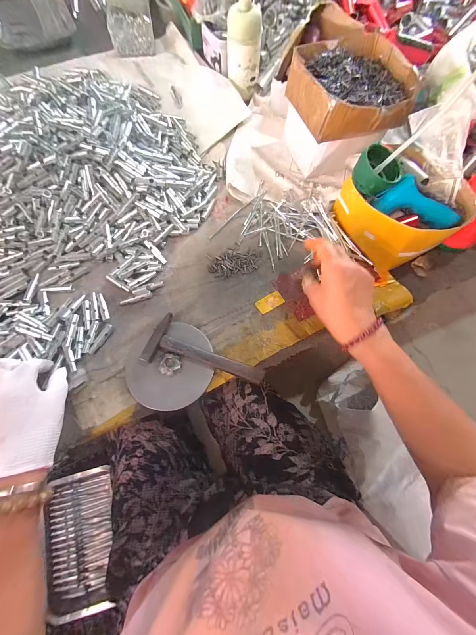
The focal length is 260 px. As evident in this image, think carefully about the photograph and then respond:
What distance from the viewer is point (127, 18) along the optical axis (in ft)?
2.223

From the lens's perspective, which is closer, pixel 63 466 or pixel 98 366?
pixel 98 366

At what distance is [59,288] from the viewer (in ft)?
1.424

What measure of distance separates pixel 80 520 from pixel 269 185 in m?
0.858

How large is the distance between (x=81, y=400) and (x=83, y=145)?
43.2 cm

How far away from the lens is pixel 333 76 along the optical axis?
42.3cm

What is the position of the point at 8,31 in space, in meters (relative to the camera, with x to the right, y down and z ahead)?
(-0.585, -0.728, 0.655)

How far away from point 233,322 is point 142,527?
352 mm

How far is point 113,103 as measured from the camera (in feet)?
1.597

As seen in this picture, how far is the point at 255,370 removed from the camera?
1.190ft

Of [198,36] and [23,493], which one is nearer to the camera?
[23,493]

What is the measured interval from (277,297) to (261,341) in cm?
8.1

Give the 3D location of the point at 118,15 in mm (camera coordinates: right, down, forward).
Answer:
(-314, -794, 675)

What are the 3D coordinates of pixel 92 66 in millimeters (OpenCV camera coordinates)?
(-359, -618, 634)

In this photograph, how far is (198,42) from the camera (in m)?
0.614

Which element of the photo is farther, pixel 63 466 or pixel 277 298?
pixel 63 466

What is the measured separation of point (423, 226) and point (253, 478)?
19.68 inches

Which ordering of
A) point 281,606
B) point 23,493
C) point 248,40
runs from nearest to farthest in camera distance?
point 281,606
point 23,493
point 248,40

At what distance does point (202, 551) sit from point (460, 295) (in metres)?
1.318

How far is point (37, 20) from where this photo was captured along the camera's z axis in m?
0.686

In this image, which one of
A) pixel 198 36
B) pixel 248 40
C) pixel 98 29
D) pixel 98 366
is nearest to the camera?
pixel 98 366

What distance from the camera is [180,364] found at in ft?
1.246

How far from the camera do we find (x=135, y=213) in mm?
454
